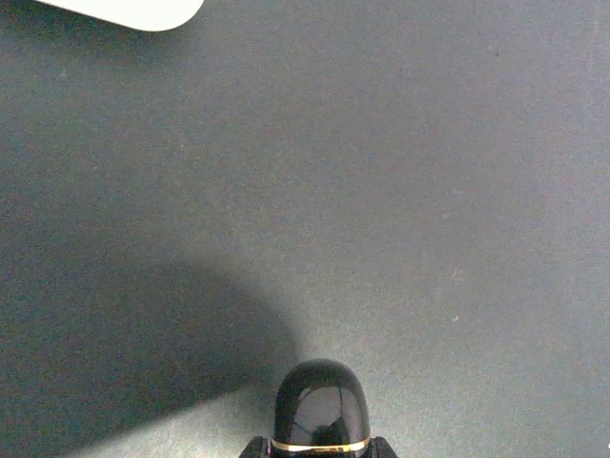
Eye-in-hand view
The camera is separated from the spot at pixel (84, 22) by 4.9 in.
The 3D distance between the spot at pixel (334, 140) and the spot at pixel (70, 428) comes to 4.9 in.
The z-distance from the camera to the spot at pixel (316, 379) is 4.0 in.
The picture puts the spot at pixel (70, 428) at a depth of 4.4 in.
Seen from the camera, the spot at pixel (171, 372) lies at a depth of 4.9 in.
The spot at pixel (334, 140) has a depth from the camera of 6.3 in.
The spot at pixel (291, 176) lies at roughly 5.9 in from the camera.
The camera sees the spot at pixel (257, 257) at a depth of 5.6 in.
